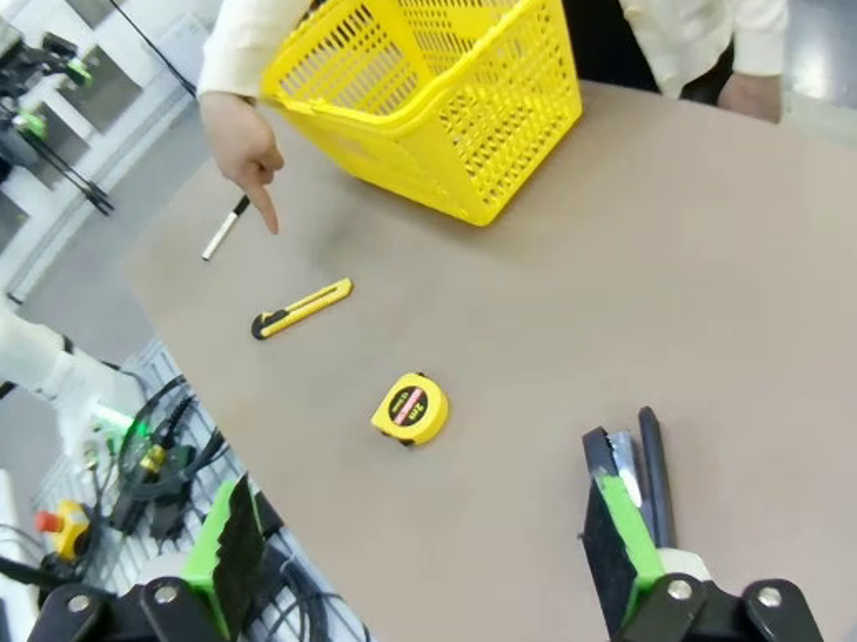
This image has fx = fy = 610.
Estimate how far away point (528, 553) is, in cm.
41.7
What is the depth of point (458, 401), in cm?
52.4
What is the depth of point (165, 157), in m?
3.92
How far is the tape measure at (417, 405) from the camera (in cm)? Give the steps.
True size ≈ 5.7 cm
Edges: (396, 437), (433, 382)
Apparent size = √((433 − 396)² + (437 − 382)²) = 66 px
Distance = focal length × true size / apparent size = 610 × 5.7 / 66 = 52.7 cm
